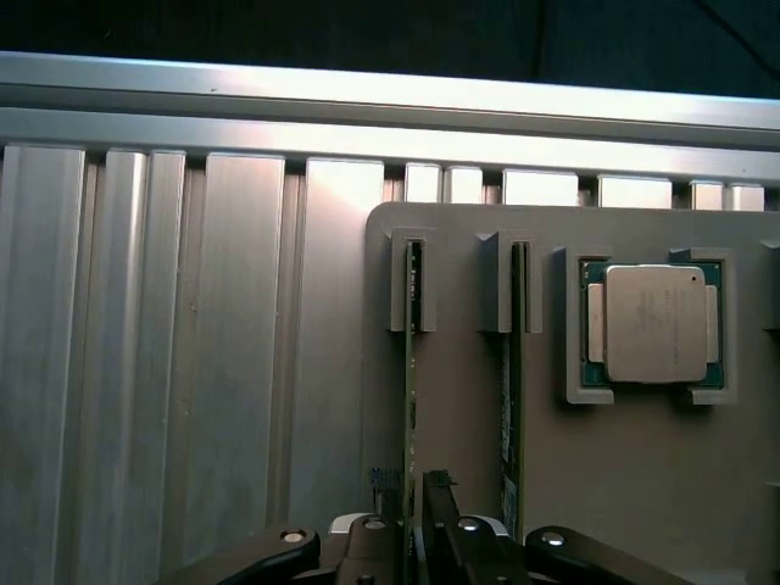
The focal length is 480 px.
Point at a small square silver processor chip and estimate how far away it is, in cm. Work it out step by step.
Location: (653, 304)
Endpoints: (655, 266), (655, 383)
Apparent size = 383 - 266 = 117 px
Actual size ~ 4.2 cm
Depth = focal length * actual size / apparent size = 480 * 4.2 / 117 = 17.2 cm
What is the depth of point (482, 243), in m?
0.186
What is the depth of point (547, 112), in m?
0.198
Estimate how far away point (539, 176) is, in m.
0.196
